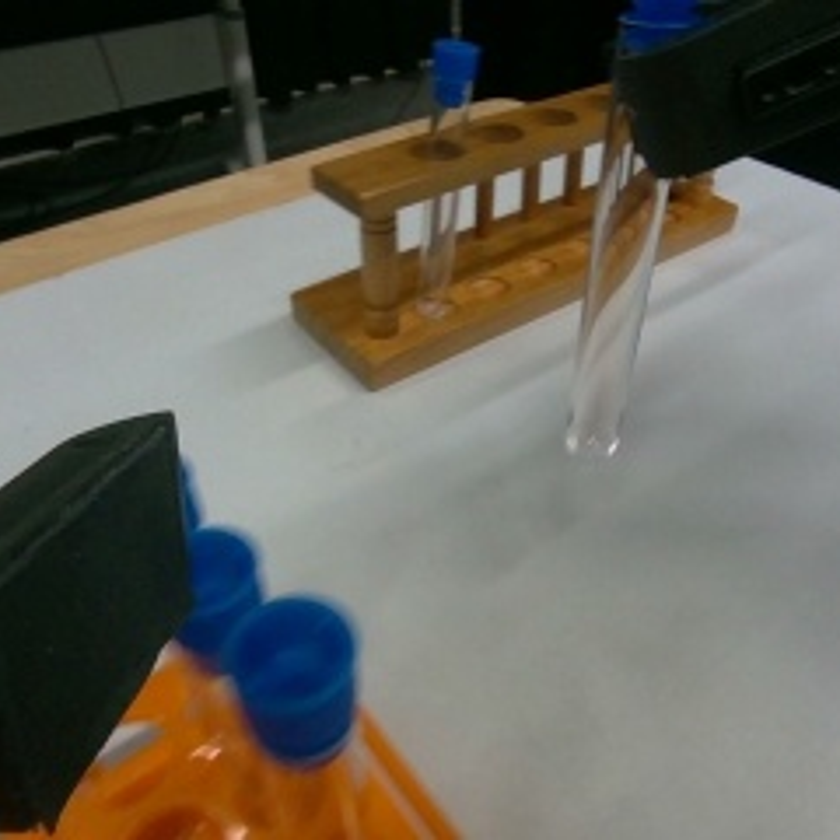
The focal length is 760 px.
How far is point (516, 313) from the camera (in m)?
0.35
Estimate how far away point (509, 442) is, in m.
0.29
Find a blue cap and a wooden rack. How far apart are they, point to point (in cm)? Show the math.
Blue cap: at (292, 645), depth ≈ 9.5 cm
Wooden rack: at (523, 250), depth ≈ 37.7 cm
Gap across the image ≈ 12.5 cm
Depth gap = 37.7 - 9.5 = 28.2 cm
Total distance = sqrt(gap across the image^2 + depth gap^2) = sqrt(12.5^2 + 28.2^2) = 30.8 cm
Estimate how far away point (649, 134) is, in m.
0.14
